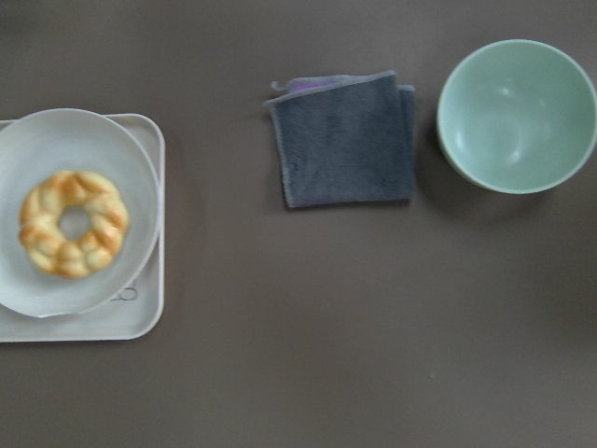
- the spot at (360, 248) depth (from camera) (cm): 42
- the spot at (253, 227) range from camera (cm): 43
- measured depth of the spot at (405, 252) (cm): 42
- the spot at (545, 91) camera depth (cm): 39
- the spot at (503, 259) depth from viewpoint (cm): 41
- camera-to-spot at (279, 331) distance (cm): 42
